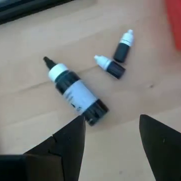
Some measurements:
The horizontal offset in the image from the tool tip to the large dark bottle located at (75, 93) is 0.037m left.
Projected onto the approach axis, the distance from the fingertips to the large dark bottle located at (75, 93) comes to 0.101m.
